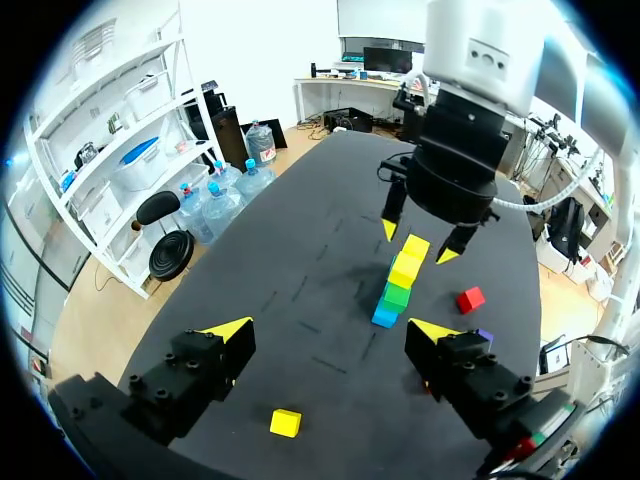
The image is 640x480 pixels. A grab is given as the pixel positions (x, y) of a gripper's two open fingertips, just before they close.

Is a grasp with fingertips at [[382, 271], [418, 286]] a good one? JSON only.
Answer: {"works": true}

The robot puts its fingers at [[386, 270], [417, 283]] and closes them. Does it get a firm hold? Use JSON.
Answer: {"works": true}

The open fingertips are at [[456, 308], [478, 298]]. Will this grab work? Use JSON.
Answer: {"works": true}

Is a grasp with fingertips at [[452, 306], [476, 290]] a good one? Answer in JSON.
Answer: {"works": true}

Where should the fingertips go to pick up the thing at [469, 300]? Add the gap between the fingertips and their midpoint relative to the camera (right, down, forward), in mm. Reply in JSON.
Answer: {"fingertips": [[464, 326], [469, 282]], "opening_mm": 82, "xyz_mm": [222, 96, 275]}

